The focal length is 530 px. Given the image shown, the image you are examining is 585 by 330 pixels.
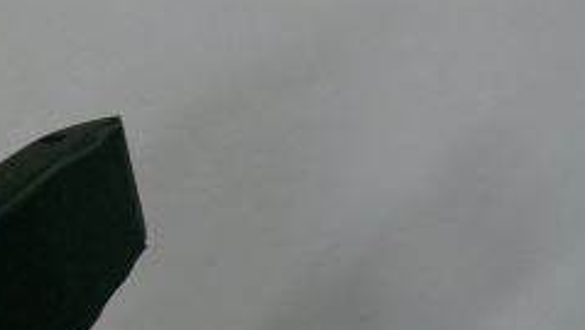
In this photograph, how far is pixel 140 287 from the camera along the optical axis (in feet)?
0.530

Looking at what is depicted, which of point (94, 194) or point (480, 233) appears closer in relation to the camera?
point (94, 194)

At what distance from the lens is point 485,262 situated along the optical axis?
15.1 centimetres

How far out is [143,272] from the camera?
0.537 ft

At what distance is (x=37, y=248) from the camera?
7.1 cm

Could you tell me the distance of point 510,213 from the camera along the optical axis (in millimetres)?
157

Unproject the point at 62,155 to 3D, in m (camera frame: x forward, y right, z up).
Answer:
(0.078, -0.031, 0.001)

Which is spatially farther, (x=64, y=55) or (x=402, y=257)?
(x=64, y=55)

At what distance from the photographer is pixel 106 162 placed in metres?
0.085

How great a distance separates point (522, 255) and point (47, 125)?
16.0 centimetres

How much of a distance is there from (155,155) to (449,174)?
0.096 meters

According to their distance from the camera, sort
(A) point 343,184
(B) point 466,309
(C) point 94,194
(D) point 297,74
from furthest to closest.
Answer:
1. (D) point 297,74
2. (A) point 343,184
3. (B) point 466,309
4. (C) point 94,194

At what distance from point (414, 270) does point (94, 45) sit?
14.0 centimetres

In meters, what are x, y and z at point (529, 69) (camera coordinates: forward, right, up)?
(0.179, 0.084, 0.034)

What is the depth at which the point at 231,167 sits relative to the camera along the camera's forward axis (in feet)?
0.578

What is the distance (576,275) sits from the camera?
14.6 centimetres

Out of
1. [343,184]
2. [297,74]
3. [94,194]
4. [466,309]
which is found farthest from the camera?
[297,74]

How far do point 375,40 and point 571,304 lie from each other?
4.36 inches

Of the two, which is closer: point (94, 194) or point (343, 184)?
point (94, 194)

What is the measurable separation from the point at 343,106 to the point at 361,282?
6.1cm

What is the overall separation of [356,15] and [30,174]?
149 mm

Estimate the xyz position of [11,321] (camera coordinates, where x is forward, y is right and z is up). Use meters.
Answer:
(0.066, -0.032, -0.018)

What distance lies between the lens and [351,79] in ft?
0.609
